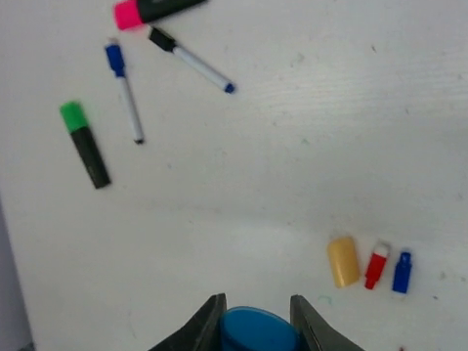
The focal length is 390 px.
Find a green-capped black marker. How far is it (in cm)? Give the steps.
Position in the image: (73, 115)
Endpoints: (68, 103), (101, 186)
Size in pixels = √((101 − 68)² + (186 − 103)²) = 89 px
Actual size ≈ 10.8 cm
Distance = focal length × actual size / size in pixels = 390 × 10.8 / 89 = 47.3 cm
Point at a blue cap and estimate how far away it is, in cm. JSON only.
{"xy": [260, 342], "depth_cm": 12.7}
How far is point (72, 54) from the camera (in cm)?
44.9
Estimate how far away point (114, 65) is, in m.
0.41
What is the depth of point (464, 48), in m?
0.26
